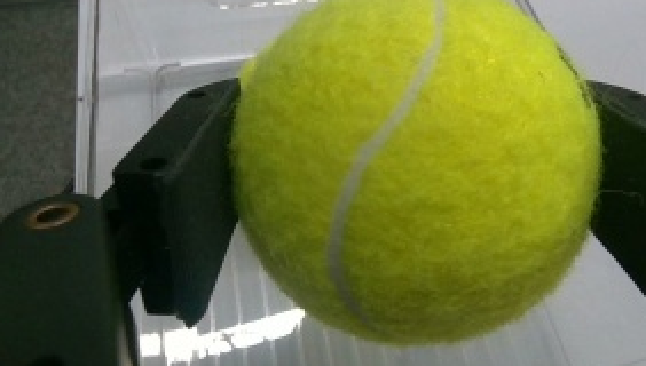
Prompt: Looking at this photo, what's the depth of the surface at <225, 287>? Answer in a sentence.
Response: Its depth is about 198 mm.

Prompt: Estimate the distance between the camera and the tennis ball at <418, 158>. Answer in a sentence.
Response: The tennis ball at <418, 158> sits about 73 mm away.

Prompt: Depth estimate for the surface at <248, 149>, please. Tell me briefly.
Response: 90 mm, roughly.

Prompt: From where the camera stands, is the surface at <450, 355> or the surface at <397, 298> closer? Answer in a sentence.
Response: Pretty sure it's the surface at <397, 298>.

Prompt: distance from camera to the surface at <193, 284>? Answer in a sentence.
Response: The depth is 86 mm.

